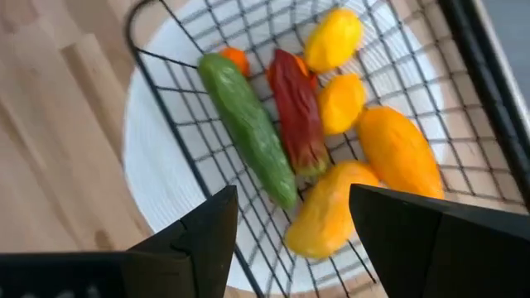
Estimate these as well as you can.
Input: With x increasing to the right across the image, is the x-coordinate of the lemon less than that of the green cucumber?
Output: no
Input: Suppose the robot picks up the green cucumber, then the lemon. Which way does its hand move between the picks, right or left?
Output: right
